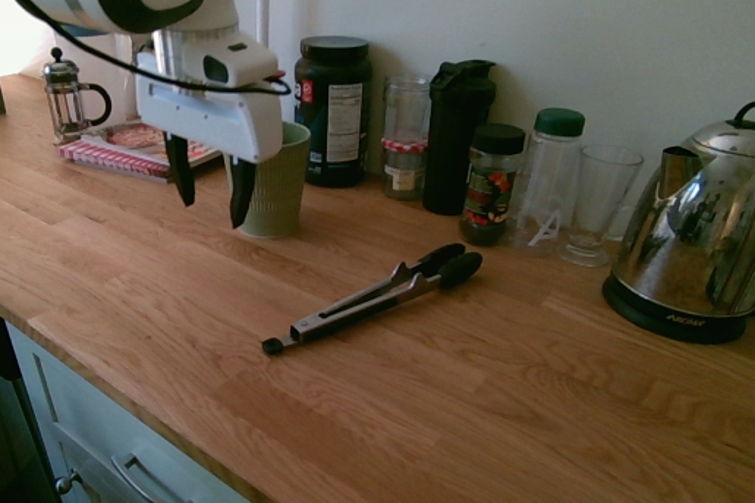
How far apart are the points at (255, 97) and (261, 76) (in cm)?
2.2
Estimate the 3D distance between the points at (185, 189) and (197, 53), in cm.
19.6
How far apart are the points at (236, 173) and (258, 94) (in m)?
0.10
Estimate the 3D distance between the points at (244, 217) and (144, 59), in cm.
21.3
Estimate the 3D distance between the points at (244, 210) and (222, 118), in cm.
11.7
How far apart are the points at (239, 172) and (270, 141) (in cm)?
5.9
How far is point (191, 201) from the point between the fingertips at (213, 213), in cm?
4.0
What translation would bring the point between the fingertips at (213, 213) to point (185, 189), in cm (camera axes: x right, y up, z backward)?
-3.5, 3.0, -0.5
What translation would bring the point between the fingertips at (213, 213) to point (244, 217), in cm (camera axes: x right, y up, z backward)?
4.0, -0.8, 2.7
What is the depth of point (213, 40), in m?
0.56
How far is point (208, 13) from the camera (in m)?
0.55
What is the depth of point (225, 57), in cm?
55.1
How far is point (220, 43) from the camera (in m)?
0.57
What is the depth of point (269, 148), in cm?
59.4
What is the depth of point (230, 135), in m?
0.60
